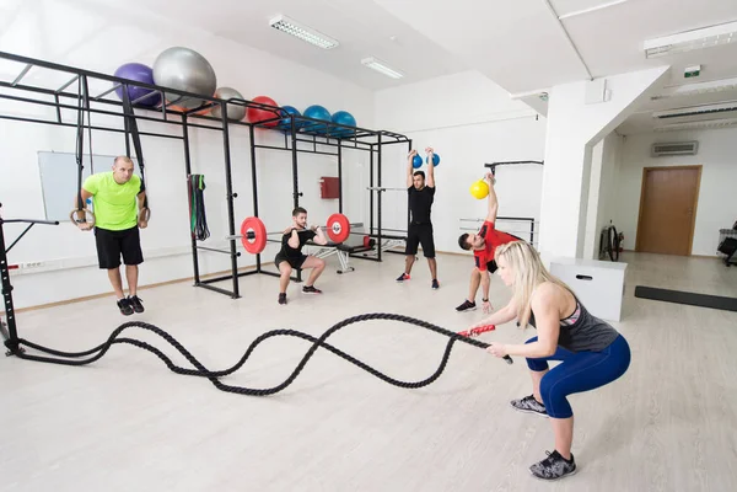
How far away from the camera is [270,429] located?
5.95ft

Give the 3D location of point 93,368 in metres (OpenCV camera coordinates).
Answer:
(-1.85, 0.82, 2.46)

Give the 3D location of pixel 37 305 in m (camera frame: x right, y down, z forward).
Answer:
(-3.44, 0.62, 3.79)

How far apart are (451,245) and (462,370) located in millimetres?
5162

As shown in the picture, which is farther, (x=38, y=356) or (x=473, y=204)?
(x=473, y=204)

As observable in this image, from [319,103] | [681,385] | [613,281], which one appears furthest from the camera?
[319,103]

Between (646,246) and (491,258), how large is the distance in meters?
6.53

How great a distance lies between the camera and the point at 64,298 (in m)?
3.97

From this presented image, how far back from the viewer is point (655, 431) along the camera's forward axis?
1789mm

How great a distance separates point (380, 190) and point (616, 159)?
16.4 ft

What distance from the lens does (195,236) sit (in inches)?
177

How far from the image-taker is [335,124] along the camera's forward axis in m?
5.22

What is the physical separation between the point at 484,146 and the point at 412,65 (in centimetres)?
197

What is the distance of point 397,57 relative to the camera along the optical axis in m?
6.06

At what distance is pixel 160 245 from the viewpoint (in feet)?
15.5

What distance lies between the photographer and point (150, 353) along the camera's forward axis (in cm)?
266

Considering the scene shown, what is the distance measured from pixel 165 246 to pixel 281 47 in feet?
11.3

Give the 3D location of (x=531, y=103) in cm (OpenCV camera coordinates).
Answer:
(212, -184, 474)

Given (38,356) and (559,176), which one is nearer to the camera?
(38,356)

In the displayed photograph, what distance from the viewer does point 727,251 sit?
242 inches

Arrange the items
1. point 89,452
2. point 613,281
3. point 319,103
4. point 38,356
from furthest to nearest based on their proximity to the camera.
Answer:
point 319,103, point 613,281, point 38,356, point 89,452

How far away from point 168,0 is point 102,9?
71 cm
